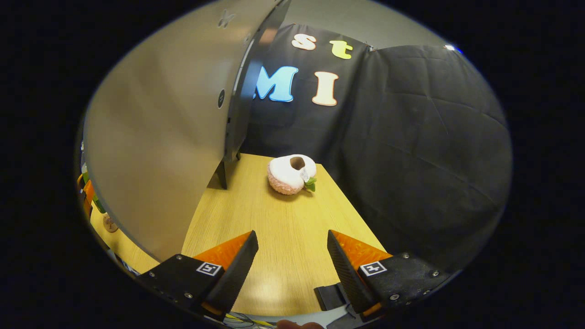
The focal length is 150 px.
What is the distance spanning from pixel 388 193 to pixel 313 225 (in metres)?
0.51

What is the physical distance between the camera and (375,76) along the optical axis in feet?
2.27

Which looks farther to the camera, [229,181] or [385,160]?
[385,160]

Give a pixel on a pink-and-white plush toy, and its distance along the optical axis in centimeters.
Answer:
[292, 173], 42.6 centimeters

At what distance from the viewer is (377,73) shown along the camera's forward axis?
26.66 inches

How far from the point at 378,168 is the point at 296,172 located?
51.9 cm

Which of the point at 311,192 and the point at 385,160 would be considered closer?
the point at 311,192

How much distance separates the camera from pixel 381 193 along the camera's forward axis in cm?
65.5

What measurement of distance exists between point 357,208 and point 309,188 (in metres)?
0.48

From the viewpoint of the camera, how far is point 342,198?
1.709ft

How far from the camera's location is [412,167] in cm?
51.9

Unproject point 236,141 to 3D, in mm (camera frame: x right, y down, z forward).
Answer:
(-163, -85, 390)

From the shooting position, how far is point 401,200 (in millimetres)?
551

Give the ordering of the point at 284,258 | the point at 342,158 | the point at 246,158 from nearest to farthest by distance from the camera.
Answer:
the point at 284,258 → the point at 246,158 → the point at 342,158

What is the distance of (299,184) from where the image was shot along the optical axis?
1.406ft

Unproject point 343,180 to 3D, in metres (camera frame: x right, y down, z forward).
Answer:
(0.328, 0.093, 0.901)

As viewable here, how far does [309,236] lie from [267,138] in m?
0.65

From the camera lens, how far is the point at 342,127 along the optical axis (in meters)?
0.91
